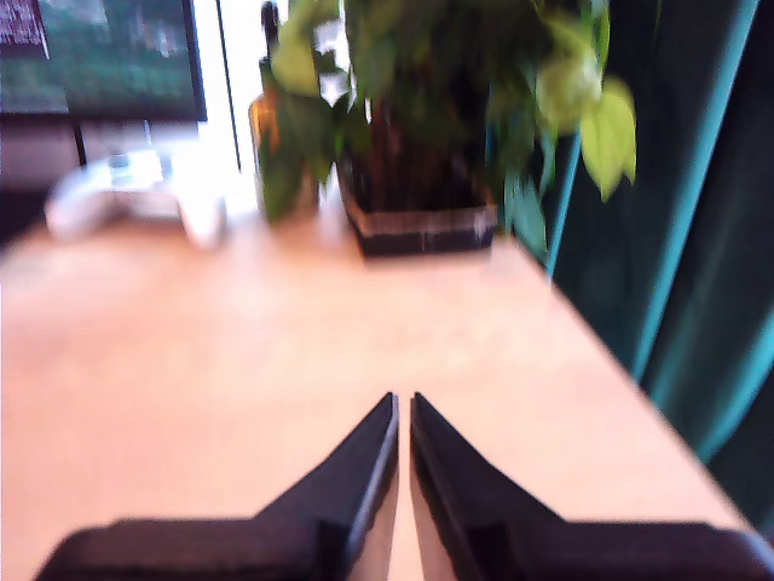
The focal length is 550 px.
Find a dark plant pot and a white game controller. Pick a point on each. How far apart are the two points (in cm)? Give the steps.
Dark plant pot: at (466, 229), depth ~ 46.3 cm
White game controller: at (143, 184), depth ~ 50.0 cm
Offset across the image ~ 29.1 cm
Depth offset = 50.0 - 46.3 = 3.7 cm
Total distance = sqrt(offset across the image**2 + depth offset**2) = sqrt(29.1**2 + 3.7**2) = 29.3 cm
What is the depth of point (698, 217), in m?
0.556
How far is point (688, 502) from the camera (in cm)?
28.1
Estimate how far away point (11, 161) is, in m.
0.570
